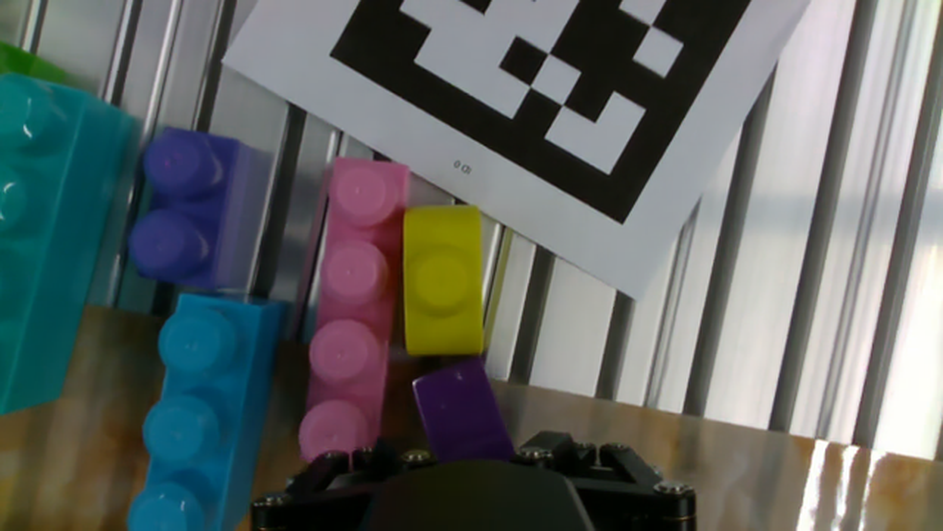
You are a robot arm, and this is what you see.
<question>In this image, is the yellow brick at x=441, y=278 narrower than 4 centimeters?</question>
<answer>yes</answer>
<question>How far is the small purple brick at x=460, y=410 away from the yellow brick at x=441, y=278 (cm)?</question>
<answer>5.7 centimeters</answer>
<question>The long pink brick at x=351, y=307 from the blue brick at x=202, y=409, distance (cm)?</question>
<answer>6.5 centimeters</answer>
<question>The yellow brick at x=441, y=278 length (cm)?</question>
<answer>6.0 centimeters</answer>
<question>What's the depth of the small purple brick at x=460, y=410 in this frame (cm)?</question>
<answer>26.5 centimeters</answer>
